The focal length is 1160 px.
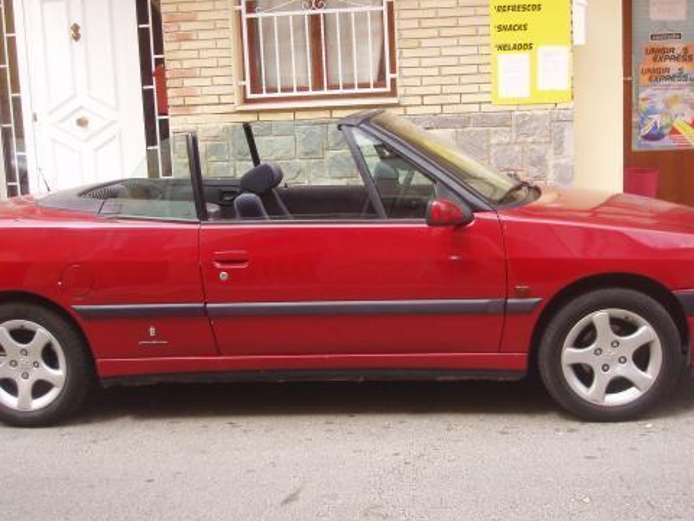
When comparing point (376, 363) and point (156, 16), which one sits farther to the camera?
point (156, 16)

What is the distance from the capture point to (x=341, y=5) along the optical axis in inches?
384

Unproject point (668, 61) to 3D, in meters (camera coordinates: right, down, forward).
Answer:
(3.01, -1.86, 10.91)

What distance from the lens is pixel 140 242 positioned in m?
5.67

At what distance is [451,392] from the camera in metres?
6.22

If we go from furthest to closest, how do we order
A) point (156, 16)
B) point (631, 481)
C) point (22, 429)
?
point (156, 16) > point (22, 429) > point (631, 481)

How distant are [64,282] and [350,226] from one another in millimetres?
1438

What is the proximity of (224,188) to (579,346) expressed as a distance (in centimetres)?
198

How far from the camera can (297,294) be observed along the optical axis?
5578mm

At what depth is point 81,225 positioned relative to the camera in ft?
18.9

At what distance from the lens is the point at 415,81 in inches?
378

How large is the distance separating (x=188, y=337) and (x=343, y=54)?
4683 millimetres

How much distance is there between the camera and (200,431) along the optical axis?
5.78 metres

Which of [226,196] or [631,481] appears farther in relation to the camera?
[226,196]

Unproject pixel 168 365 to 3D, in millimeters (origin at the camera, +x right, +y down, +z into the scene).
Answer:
(-887, 521, 5764)

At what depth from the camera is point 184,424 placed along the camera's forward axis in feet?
19.4

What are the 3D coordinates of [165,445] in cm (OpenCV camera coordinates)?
(-87, 89, 559)

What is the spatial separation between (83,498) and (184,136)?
2.03 meters

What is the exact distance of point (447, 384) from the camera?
6.37 metres

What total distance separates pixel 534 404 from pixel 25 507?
259cm

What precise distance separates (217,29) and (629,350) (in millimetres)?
5340

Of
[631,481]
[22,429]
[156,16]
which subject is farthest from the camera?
[156,16]

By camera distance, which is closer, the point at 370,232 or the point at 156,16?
the point at 370,232
